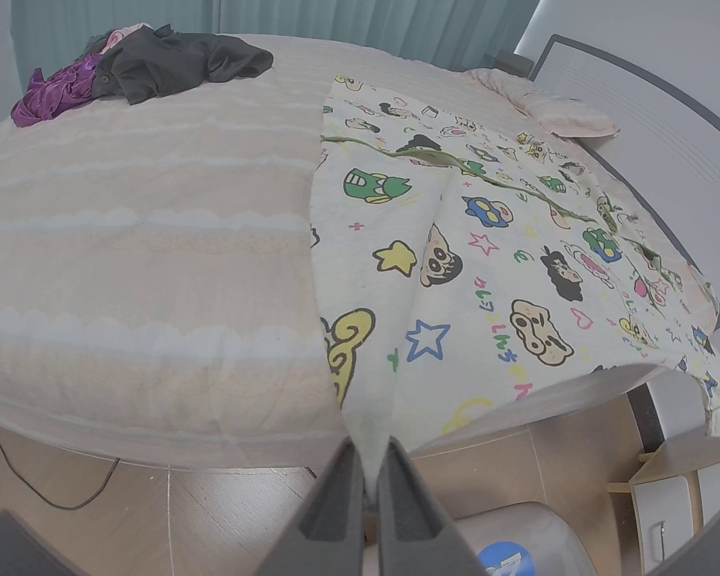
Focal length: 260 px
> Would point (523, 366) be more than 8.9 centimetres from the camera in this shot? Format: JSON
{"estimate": true}
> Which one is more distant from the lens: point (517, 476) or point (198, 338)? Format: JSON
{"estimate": "point (517, 476)"}
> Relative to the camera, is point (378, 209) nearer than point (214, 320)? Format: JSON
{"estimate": false}
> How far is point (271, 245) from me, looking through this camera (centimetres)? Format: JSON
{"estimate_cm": 14.5}
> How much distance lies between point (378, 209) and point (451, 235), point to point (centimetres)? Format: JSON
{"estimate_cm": 5.3}
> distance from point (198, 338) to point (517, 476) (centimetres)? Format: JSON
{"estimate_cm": 69.6}
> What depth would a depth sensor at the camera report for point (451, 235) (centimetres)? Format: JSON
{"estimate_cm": 16.8}
